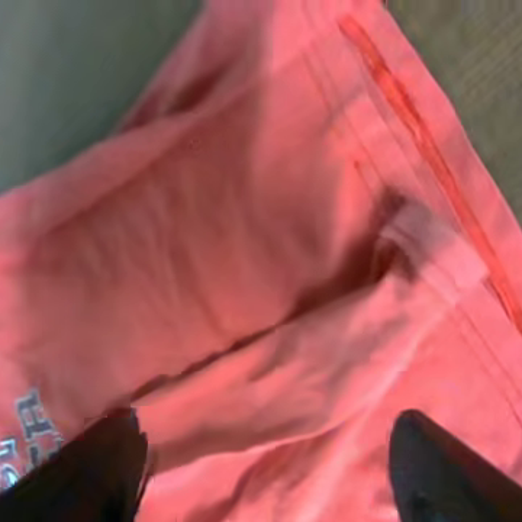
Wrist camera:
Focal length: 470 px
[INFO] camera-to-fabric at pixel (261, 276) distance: 23.6 centimeters
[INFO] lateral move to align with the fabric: 0.3 centimeters to the left
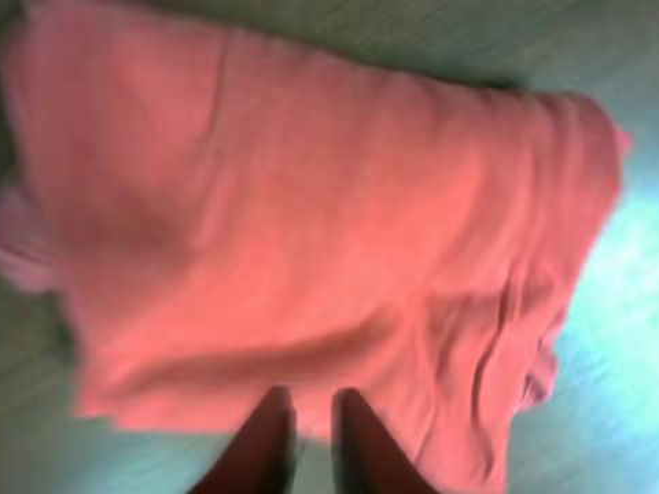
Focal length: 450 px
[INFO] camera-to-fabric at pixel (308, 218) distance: 15.3 centimeters
